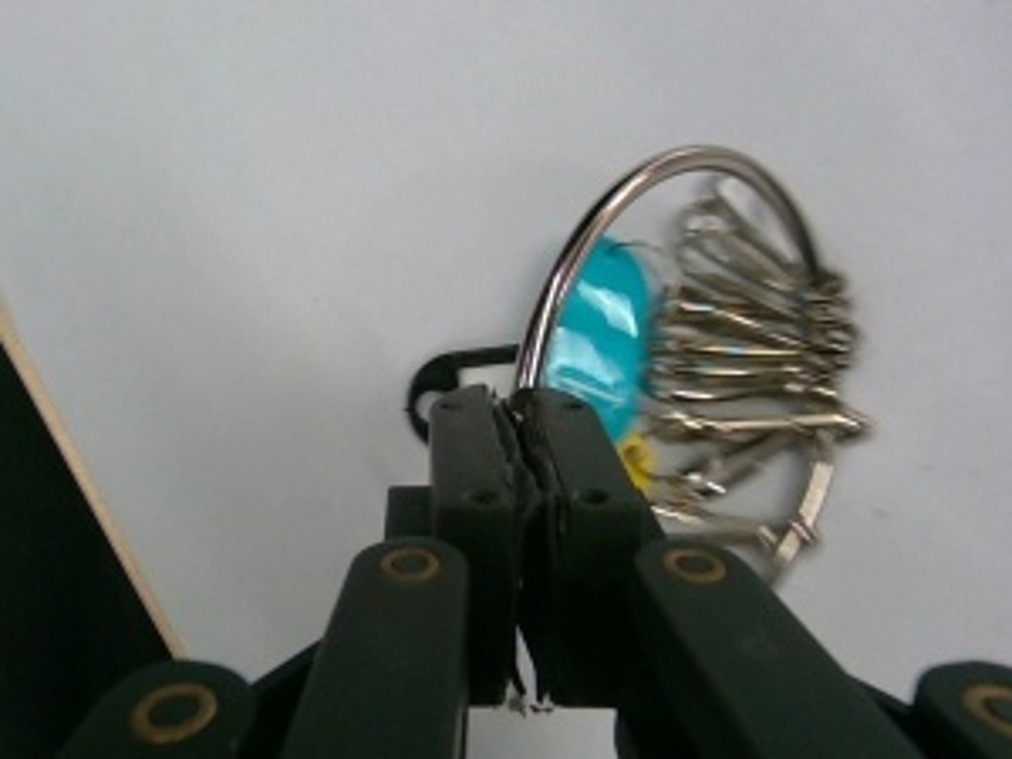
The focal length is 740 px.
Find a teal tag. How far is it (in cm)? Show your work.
Location: (592, 332)
Edge pixels: (554, 331), (644, 343)
Apparent size = sqrt((644 - 554)^2 + (343 - 331)^2) = 91 px
Real size ≈ 1.8 cm
Depth = focal length * real size / apparent size = 740 * 1.8 / 91 = 14.6 cm
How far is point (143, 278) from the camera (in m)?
0.169
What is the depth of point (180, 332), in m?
0.167
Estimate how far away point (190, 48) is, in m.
0.173
